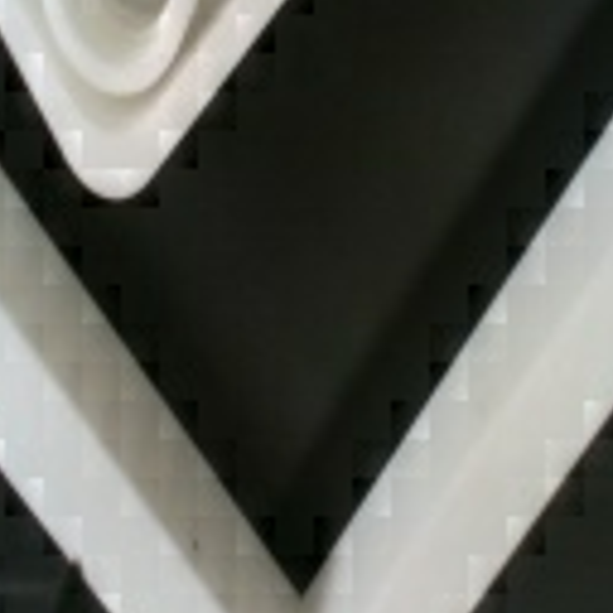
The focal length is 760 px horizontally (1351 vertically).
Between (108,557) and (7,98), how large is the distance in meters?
0.073

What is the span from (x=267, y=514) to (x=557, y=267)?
0.095 metres

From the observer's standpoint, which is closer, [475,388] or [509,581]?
[475,388]

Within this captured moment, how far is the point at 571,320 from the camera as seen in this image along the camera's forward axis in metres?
0.187

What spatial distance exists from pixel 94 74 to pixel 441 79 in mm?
89

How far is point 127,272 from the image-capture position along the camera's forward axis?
0.710ft

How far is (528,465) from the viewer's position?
0.196 meters

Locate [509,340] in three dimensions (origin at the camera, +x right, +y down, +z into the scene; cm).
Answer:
(5.5, 0.5, 20.3)

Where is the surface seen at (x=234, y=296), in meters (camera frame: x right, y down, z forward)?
(-0.020, -0.002, 0.218)

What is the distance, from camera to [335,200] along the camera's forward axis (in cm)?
21.1

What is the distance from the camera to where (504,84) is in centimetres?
20.3

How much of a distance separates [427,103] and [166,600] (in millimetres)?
102

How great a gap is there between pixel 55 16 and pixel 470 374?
0.118 m

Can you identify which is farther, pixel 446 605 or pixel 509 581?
pixel 509 581

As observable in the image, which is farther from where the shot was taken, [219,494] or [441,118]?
[219,494]

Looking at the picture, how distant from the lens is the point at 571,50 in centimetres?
20.1

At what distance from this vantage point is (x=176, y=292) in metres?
0.218

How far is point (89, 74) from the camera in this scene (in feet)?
0.573

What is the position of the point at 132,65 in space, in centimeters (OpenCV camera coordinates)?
(-3.9, -3.1, 17.5)

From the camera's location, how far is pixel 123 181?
7.08 inches

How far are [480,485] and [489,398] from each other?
0.013m
